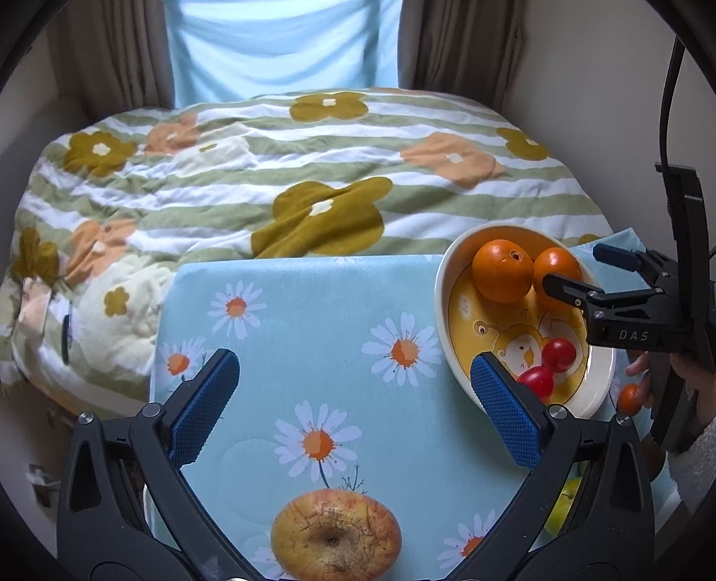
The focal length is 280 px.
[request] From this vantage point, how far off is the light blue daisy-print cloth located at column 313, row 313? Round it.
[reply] about 22 centimeters
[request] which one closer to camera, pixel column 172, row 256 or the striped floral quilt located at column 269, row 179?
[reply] pixel column 172, row 256
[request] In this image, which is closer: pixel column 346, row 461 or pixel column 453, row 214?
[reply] pixel column 346, row 461
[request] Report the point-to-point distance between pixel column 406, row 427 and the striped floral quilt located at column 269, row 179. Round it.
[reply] about 60 centimeters
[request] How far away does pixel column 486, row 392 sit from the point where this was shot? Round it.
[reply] about 9 centimeters
